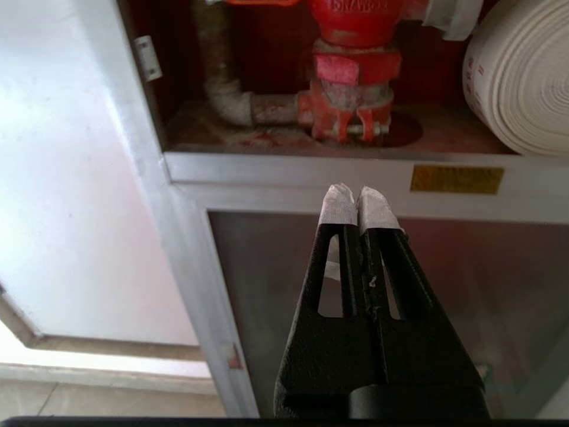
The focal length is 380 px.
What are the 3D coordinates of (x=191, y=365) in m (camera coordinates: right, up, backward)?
(-0.256, -0.425, -1.118)

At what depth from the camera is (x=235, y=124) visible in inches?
18.65

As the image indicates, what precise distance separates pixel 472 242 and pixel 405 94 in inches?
8.38

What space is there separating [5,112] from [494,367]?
932mm

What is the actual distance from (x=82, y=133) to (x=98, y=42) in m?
0.39

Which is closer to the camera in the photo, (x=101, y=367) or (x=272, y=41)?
(x=272, y=41)

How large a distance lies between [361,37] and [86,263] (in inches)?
32.68

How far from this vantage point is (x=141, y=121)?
40.7cm

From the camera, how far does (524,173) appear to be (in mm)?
373

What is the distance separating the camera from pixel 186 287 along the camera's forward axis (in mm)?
579

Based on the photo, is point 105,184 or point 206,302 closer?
point 206,302

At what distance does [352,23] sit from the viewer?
0.35 m

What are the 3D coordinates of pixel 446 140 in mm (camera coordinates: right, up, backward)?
(187, 85, -430)

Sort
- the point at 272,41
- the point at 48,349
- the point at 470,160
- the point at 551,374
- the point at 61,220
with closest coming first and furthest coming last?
the point at 470,160 < the point at 272,41 < the point at 551,374 < the point at 61,220 < the point at 48,349

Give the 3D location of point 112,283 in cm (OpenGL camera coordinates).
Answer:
(-40.6, -16.9, -97.6)

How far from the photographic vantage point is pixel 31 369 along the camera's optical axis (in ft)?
4.18

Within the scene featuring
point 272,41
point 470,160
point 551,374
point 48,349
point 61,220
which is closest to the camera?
point 470,160

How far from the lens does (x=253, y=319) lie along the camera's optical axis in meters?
0.62

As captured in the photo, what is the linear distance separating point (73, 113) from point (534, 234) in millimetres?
711

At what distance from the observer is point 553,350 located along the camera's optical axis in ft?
1.87

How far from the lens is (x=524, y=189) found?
15.20 inches

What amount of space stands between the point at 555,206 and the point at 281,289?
1.180ft

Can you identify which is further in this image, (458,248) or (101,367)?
(101,367)
